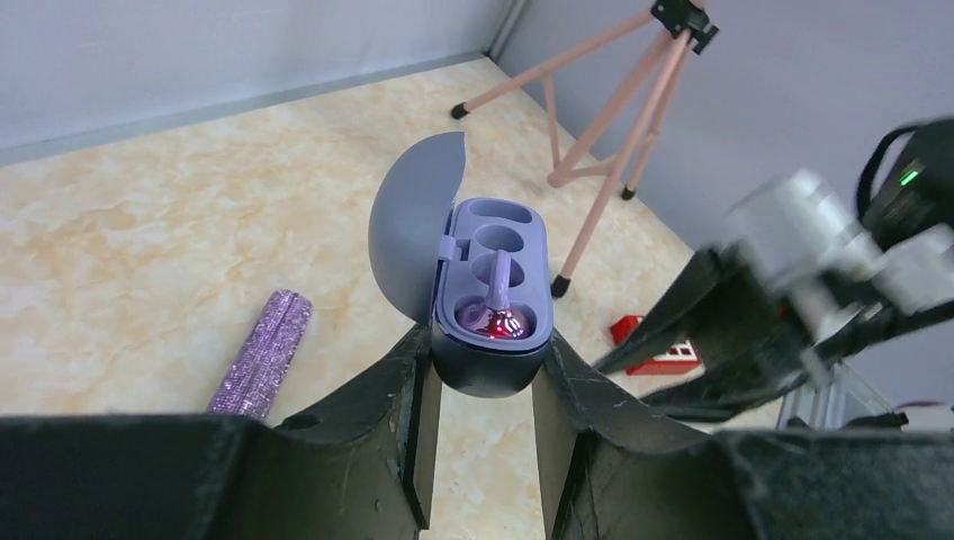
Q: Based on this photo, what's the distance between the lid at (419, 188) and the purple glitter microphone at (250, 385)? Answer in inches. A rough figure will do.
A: 12
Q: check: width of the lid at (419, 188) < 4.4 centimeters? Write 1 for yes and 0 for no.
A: 1
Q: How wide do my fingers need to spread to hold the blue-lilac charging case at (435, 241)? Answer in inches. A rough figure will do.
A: 2
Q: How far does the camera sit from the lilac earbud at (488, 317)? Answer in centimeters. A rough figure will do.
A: 11
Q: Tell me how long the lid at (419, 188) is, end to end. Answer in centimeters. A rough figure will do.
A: 4
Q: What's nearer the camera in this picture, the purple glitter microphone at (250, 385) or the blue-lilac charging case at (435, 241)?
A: blue-lilac charging case
